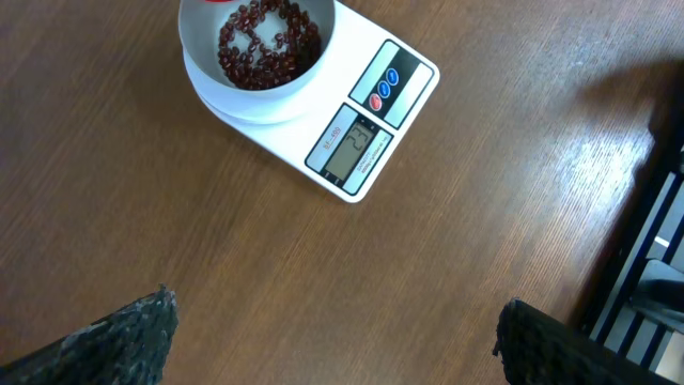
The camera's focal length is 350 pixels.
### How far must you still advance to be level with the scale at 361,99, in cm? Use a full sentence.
Along the tool axis, the scale at 361,99 sits beyond the tool tip by 25.2 cm.

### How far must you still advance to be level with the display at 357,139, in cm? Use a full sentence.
Along the tool axis, the display at 357,139 sits beyond the tool tip by 23.4 cm.

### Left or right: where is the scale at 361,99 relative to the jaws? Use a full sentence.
The lateral correction needed for the scale at 361,99 is to the right.

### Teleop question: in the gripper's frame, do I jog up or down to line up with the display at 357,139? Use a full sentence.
In the gripper frame, pointing straight at the display at 357,139 requires the gripper to move down.

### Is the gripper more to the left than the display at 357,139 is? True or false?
True.

